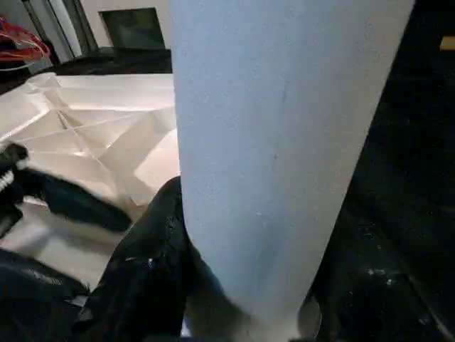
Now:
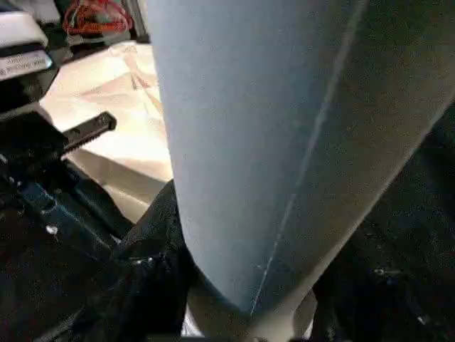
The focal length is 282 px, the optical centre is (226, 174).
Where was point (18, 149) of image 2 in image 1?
out of view
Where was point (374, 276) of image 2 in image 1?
on the gripper
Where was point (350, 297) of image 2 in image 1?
on the gripper
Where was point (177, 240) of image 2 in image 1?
on the gripper
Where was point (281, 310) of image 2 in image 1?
on the gripper
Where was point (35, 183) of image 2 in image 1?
out of view
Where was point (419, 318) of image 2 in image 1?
on the gripper
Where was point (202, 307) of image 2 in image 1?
on the gripper
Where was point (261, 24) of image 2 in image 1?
out of view
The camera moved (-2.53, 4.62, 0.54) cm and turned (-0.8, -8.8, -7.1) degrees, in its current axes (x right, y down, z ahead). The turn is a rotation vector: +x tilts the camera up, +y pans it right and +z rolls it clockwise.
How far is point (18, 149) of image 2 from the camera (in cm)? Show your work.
Same point in image 1: out of view, so can't triangulate
Depth by eye ~ 17.7 cm
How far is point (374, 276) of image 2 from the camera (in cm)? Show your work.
Same point in image 1: it moves with the camera, so can't triangulate
Depth by eye ~ 6.4 cm
